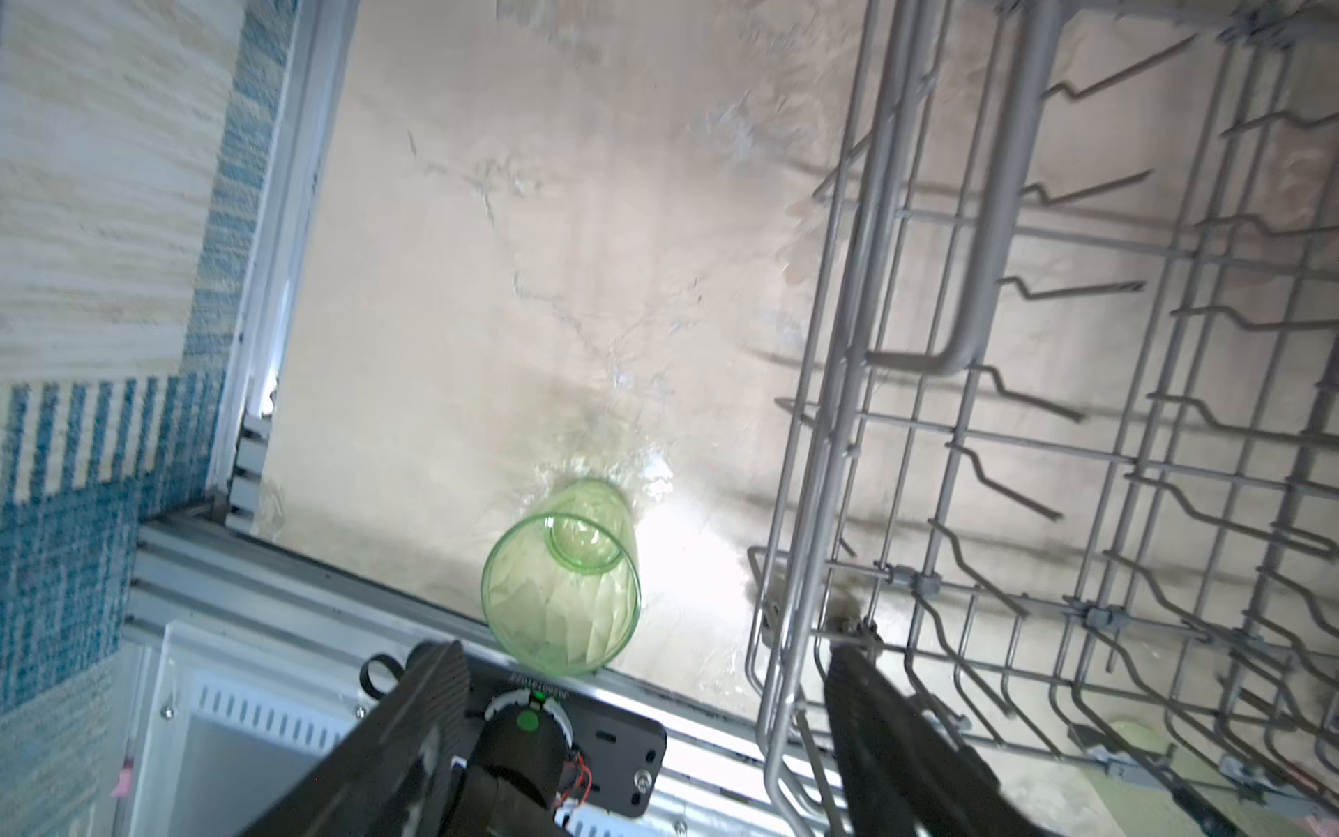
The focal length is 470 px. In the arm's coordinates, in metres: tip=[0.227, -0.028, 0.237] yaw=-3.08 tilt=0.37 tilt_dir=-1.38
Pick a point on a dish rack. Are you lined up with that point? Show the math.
Dish rack: pixel (1081, 643)
Where the gripper would land: (654, 451)
Gap right in the image ≈ 0.286 m
Gap up in the image ≈ -0.118 m
Image right, in the arm's axes = (cos(yaw), sin(yaw)) = (cos(-3.08), sin(-3.08)) = (-0.998, -0.062)
Image up, in the arm's axes = (-sin(yaw), cos(yaw)) = (0.062, -0.998)
Move = gap right * image right + gap up * image up = 0.286 * (-0.998, -0.062) + (-0.118) * (0.062, -0.998) = (-0.293, 0.100) m
Goal = tip + move = (0.227, -0.028) + (-0.293, 0.100) = (-0.066, 0.072) m
Distance to move = sqrt((-0.293)^2 + 0.100^2) = 0.310 m
Lined up (within 0.02 m)? 0.310 >= 0.02, so no
